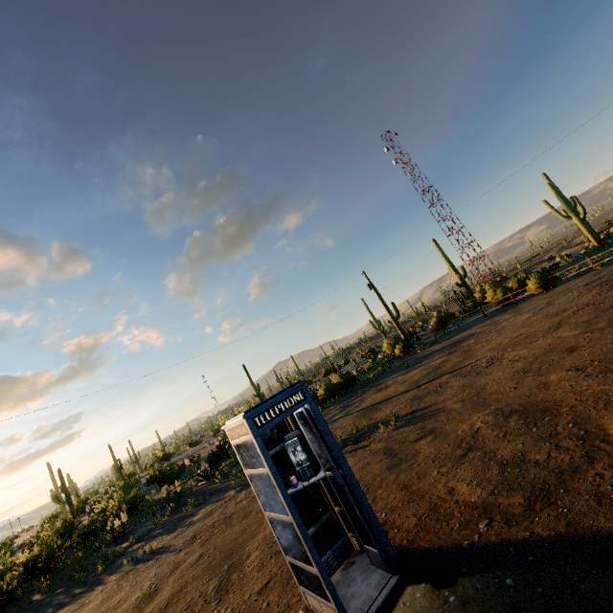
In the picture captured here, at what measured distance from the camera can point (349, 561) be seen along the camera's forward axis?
4.39 m

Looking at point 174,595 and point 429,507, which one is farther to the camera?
point 174,595

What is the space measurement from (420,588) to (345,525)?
130 cm

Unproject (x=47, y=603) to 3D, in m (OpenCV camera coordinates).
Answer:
(-9.25, 10.62, 10.95)

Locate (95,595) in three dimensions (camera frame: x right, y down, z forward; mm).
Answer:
(-6336, 8664, 9195)

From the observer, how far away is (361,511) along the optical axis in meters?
4.02

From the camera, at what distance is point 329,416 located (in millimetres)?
18031

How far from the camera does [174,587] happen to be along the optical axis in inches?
273

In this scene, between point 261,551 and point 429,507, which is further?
point 261,551

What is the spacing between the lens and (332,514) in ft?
15.3

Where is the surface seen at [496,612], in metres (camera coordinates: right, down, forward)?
(1.78, 2.86, 2.87)

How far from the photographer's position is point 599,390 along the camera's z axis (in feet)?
17.8

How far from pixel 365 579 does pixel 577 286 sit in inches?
729

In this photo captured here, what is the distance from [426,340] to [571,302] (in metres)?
18.2

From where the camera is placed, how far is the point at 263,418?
3852mm

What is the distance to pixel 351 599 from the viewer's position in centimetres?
371

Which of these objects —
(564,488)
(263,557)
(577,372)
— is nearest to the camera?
(564,488)

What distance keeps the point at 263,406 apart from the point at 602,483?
13.5 feet

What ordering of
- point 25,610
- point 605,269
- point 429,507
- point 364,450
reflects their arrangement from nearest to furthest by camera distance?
point 429,507, point 364,450, point 25,610, point 605,269

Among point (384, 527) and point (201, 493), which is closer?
point (384, 527)

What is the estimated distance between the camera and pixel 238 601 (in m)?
5.20

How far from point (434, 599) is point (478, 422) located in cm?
424

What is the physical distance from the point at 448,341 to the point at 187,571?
65.2 ft
